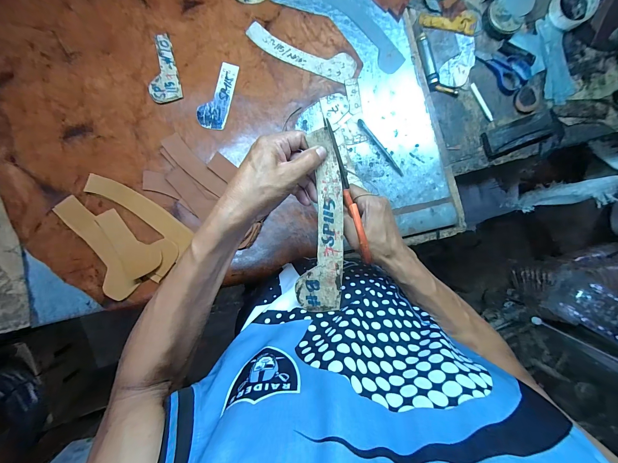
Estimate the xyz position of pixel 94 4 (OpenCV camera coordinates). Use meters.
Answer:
(-0.379, -0.400, 0.474)

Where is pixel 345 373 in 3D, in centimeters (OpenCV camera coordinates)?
(2.8, 10.9, 20.6)

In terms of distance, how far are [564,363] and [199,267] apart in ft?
5.836

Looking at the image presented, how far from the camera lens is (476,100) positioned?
553mm

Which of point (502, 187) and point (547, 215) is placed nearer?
point (502, 187)

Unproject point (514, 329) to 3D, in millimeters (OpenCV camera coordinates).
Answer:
(1073, 513, 1402)

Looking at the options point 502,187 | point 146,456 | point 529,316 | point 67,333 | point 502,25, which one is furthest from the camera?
point 529,316

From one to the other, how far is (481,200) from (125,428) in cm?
118.7

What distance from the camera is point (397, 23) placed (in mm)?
518

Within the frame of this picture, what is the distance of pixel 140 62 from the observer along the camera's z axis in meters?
0.475

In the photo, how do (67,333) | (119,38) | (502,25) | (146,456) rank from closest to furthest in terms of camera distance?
(146,456), (119,38), (502,25), (67,333)

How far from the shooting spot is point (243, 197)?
26.0 cm

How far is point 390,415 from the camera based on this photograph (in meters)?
0.187

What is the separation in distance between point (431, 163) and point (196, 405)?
513 millimetres

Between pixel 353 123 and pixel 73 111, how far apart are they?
0.496 meters

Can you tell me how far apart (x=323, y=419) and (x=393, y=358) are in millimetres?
101

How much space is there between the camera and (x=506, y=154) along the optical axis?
56.2 cm

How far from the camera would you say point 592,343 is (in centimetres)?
121.5

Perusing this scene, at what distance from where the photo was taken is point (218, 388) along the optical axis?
0.776ft

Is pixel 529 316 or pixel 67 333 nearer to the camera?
pixel 67 333

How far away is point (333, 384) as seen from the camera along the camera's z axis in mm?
200

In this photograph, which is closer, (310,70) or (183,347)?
(183,347)

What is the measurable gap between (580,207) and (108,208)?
1.979m
